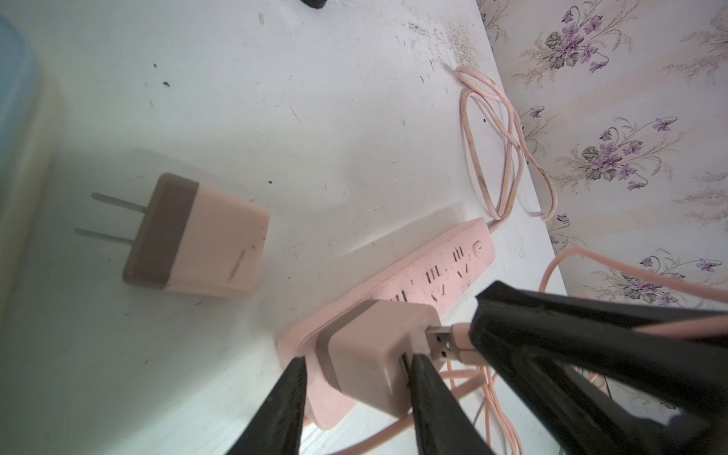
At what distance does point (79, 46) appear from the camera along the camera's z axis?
0.108 meters

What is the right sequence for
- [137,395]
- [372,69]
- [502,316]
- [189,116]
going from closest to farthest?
[502,316] < [137,395] < [189,116] < [372,69]

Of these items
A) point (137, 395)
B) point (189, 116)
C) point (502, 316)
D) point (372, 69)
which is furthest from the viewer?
point (372, 69)

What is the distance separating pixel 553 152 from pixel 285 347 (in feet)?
2.040

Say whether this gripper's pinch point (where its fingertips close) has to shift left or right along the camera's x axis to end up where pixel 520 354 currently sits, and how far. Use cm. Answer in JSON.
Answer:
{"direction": "right", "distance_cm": 4.9}

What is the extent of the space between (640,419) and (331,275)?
143mm

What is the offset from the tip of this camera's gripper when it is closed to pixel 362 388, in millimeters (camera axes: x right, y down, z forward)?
(1, 8, 1)

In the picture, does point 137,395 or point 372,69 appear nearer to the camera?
point 137,395

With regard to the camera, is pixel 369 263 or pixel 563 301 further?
pixel 369 263

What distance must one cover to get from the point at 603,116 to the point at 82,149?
680mm

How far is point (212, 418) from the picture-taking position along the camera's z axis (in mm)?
114

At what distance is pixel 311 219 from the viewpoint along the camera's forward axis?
6.50 inches

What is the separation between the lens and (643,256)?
0.477 meters

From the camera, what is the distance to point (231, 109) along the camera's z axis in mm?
145

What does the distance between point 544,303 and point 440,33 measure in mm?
380

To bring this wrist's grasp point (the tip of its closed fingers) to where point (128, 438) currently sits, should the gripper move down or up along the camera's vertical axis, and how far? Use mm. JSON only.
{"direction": "down", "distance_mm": 26}

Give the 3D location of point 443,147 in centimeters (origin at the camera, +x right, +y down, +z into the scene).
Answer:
(9.7, -8.3, 29.5)

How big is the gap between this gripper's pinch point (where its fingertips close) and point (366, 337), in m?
0.010

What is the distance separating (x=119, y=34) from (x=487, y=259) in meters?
0.295

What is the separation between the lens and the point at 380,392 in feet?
0.294

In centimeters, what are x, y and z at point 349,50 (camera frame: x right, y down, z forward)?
(-0.9, -14.0, 22.0)

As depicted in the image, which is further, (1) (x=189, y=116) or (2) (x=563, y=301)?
(1) (x=189, y=116)

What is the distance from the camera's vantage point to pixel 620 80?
0.437 metres

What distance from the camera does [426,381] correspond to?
0.078 meters

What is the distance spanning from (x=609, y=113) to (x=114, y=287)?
0.684 metres

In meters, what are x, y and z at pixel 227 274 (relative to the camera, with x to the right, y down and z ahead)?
(-0.054, 0.019, 0.105)

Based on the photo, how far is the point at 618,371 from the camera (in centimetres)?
6.3
